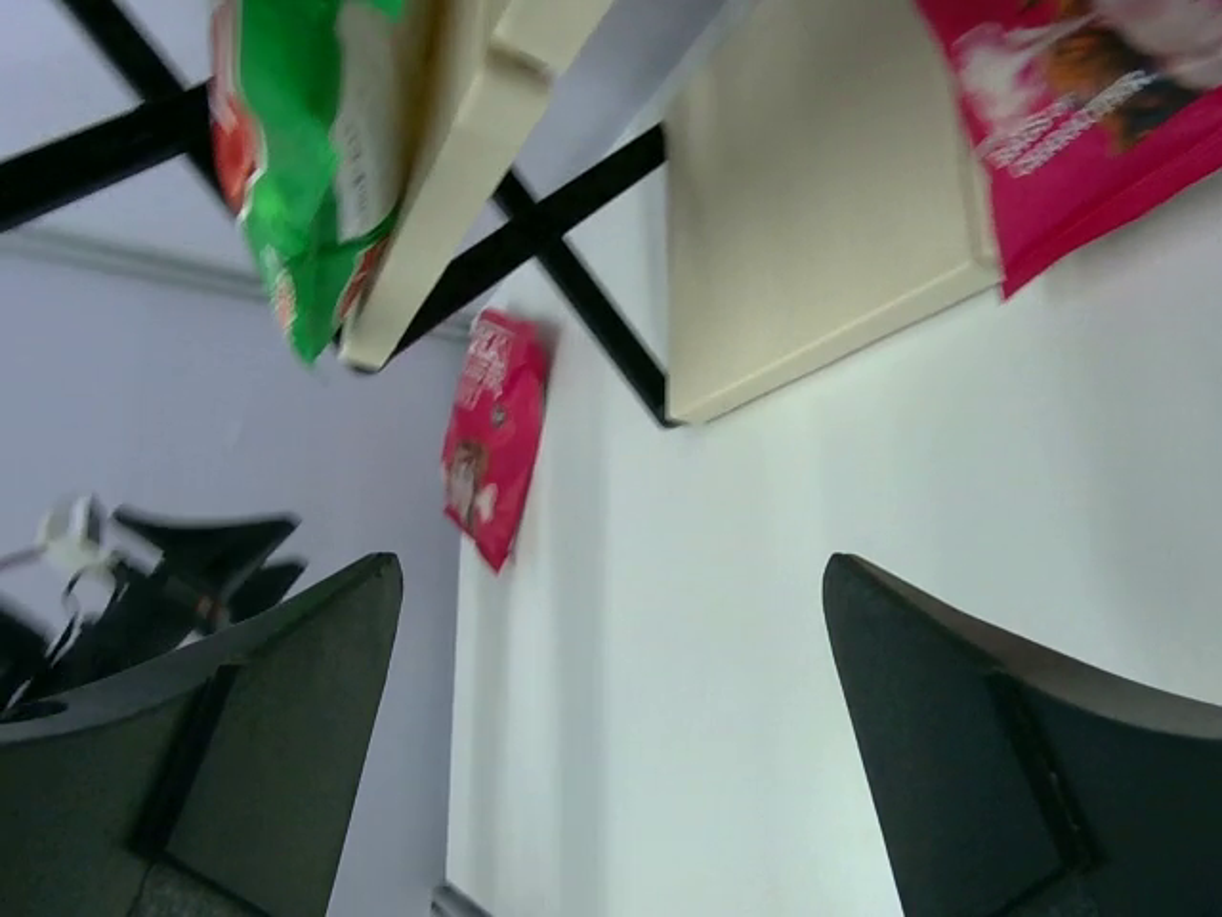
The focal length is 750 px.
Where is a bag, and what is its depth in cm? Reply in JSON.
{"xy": [489, 449], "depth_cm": 80.3}
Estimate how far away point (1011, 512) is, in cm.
29.9
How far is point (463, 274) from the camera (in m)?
0.448
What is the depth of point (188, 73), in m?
0.618
